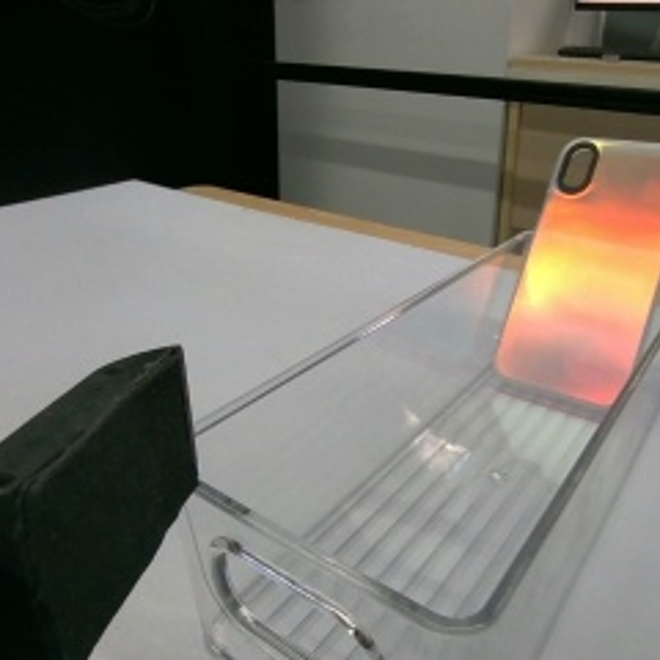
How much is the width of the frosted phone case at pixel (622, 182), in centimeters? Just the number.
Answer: 6.8
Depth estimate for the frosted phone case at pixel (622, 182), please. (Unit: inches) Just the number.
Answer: 12.6
